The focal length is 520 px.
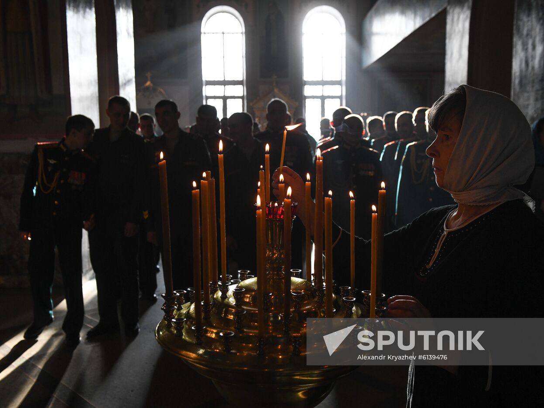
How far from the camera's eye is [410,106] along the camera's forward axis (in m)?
17.4

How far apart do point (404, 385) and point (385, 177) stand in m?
3.30

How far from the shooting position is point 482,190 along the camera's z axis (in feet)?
4.48

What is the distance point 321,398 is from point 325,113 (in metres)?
17.5

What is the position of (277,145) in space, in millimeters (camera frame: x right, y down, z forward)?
(55, -538, 4750)

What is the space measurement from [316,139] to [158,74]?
5685 millimetres

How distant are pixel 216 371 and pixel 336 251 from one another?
731 millimetres

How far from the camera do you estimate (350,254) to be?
157 cm

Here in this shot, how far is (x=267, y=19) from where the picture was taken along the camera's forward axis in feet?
56.7

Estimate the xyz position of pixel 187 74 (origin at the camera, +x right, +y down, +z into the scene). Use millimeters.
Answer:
(-2817, -4315, 17325)

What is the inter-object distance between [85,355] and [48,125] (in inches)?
108

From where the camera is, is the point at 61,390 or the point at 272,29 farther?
the point at 272,29

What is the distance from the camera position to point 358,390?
3037mm

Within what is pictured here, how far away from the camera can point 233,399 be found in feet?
3.77

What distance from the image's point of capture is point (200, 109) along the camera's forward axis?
202 inches

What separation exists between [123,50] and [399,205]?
12.9 ft

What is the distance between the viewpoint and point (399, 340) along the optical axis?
124 cm

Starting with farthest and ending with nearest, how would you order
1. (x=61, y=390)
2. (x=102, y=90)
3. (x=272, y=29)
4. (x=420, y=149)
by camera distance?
1. (x=272, y=29)
2. (x=102, y=90)
3. (x=420, y=149)
4. (x=61, y=390)

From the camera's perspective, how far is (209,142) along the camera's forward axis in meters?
5.06

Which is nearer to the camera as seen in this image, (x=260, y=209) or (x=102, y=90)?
(x=260, y=209)

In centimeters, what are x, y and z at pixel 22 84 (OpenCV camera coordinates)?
(-255, -122, 534)

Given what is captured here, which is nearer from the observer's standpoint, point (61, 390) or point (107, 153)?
point (61, 390)

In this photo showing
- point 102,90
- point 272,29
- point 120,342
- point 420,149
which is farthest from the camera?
point 272,29
